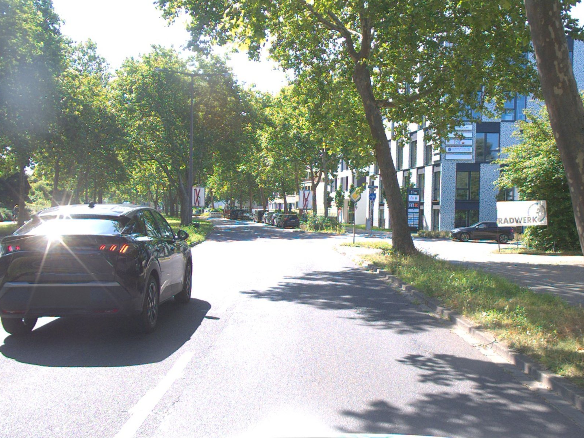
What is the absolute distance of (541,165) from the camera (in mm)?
29065

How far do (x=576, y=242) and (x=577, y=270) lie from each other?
12179mm

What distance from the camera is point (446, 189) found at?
2207 inches

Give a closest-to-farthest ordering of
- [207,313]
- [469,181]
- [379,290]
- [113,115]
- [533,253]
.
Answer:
[207,313] → [379,290] → [533,253] → [113,115] → [469,181]

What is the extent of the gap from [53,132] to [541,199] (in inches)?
1433

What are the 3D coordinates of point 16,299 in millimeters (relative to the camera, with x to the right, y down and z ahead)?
(-2911, 817, 6378)

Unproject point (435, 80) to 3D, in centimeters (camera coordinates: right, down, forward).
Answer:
(520, -478, 2114)

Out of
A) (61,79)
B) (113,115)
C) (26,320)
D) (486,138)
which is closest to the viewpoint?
(26,320)

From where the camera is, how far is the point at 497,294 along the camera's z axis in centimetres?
1077

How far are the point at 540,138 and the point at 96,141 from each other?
35.3 m

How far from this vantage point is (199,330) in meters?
8.16

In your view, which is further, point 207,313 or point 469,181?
point 469,181

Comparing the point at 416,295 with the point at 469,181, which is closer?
the point at 416,295

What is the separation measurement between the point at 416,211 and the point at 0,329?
48716 millimetres

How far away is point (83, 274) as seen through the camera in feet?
20.9

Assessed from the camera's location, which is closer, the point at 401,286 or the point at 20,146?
the point at 401,286

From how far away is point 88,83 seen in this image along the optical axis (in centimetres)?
4813

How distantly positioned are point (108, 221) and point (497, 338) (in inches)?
193

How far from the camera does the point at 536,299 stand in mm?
10159

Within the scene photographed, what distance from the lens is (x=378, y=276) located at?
50.8 ft

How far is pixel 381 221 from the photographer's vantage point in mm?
62887

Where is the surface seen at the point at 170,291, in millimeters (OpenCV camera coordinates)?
(-1822, 1037, 8914)

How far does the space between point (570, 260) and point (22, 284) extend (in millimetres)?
21331
